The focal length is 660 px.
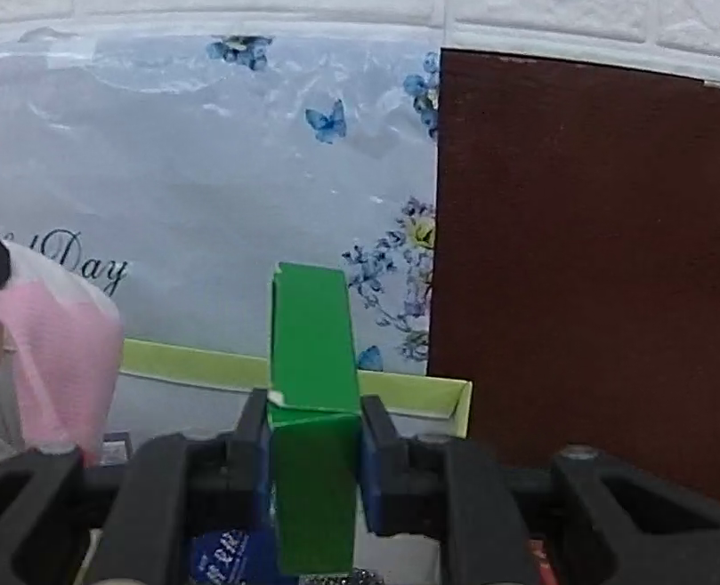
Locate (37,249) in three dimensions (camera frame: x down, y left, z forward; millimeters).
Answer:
(-22, 177, 333)

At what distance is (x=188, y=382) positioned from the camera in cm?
32.6

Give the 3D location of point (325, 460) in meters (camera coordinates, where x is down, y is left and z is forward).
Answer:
(0.034, 0.007, 0.131)

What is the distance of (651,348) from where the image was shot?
29.6cm

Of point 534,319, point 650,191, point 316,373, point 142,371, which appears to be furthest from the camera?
point 142,371

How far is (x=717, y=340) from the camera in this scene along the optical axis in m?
0.290

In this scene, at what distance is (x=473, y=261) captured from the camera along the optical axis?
300mm

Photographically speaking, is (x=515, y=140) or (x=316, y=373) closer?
(x=316, y=373)

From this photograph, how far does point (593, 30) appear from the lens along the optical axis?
0.281 metres

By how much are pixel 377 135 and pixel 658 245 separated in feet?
0.455

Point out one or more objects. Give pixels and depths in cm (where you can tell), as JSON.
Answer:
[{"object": "blue packet", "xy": [225, 560]}, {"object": "green carton", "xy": [311, 373], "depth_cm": 13.7}]

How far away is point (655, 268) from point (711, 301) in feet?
0.115

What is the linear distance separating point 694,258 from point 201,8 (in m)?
0.270

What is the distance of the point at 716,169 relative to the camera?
26.9 centimetres

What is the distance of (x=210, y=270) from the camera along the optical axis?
0.320 meters

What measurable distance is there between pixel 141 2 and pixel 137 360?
18.9cm

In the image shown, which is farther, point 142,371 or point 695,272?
point 142,371

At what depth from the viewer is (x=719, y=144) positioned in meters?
0.266
